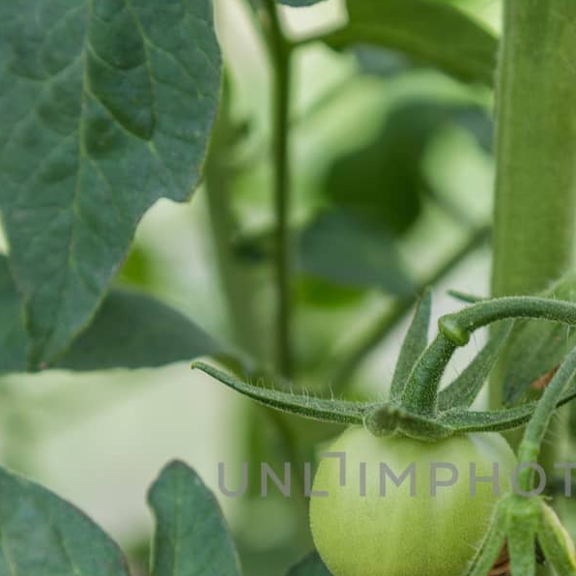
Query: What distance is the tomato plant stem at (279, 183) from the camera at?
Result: 331 mm.
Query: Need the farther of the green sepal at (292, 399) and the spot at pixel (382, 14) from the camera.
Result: The spot at pixel (382, 14).
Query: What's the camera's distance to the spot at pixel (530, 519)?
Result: 246 mm.
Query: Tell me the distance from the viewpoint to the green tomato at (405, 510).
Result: 252 mm.
